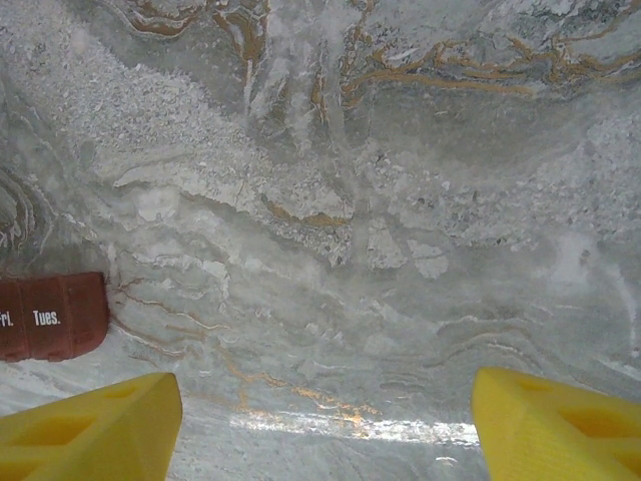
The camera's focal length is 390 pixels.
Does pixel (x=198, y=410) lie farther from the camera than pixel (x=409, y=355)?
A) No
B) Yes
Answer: B) Yes
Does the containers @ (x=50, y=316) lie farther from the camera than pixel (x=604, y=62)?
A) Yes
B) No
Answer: A) Yes
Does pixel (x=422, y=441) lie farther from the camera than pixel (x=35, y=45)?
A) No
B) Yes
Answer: A) No
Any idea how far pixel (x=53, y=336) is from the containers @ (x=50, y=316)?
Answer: 9 millimetres.
